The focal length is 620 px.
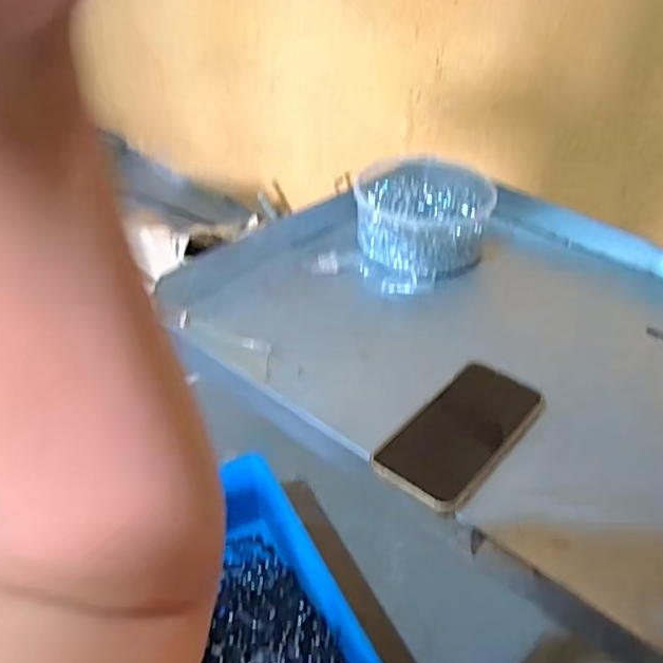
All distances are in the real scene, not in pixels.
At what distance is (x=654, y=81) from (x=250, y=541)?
4.046 feet

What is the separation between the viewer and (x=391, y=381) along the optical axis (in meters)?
0.52

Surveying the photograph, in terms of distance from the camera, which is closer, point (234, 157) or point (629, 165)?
point (629, 165)

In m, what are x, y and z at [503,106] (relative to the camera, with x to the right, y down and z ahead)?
(0.401, -0.521, 1.459)

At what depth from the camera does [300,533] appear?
112.7 centimetres

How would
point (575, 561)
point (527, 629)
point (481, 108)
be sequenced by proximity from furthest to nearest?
1. point (481, 108)
2. point (527, 629)
3. point (575, 561)

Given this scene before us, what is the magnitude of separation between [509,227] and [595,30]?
30.56 inches

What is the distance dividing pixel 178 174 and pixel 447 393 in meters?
2.19

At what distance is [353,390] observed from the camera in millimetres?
514

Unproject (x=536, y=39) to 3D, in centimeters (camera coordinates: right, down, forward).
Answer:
(44.0, -61.9, 134.4)

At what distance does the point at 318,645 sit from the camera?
41.52 inches

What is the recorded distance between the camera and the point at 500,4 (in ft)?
4.48

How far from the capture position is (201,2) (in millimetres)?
1971

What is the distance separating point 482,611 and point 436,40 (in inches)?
50.07

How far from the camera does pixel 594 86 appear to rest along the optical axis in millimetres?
1292

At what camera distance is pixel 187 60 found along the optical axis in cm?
212.4

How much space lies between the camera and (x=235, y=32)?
1944 millimetres

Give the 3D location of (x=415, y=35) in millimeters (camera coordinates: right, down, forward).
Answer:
(207, -709, 1545)

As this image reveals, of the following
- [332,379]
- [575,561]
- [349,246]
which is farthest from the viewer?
[349,246]

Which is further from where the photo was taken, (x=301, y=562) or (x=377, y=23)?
(x=377, y=23)

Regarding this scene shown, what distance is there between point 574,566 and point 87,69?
246.4 cm

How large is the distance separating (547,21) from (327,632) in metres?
1.28

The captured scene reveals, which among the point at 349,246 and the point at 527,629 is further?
the point at 527,629
